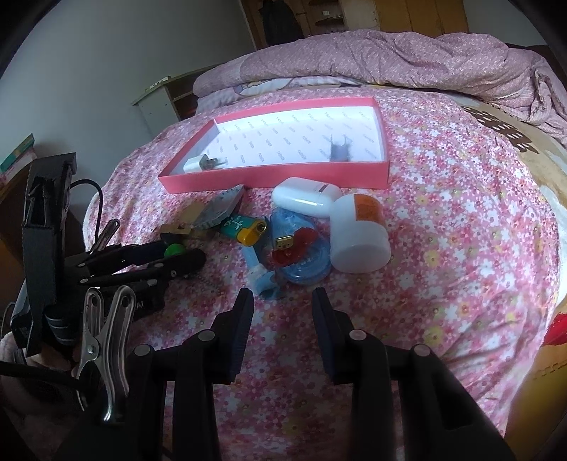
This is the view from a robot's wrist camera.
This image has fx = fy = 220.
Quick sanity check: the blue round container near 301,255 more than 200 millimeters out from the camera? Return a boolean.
False

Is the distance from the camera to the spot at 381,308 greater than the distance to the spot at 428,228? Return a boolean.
False

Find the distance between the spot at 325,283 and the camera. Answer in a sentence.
Along the camera's viewing axis, the spot at 325,283 is 151 millimeters out.

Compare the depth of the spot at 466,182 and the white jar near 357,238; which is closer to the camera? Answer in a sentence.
In the comparison between the spot at 466,182 and the white jar near 357,238, the closer to the camera is the white jar near 357,238.

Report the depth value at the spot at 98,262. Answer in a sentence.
From the viewpoint of this photo, the spot at 98,262 is 141 millimeters away.

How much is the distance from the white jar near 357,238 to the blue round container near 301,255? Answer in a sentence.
The distance from the white jar near 357,238 to the blue round container near 301,255 is 39 millimeters.

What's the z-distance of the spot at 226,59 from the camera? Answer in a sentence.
In camera coordinates, the spot at 226,59 has a depth of 1973 millimeters.

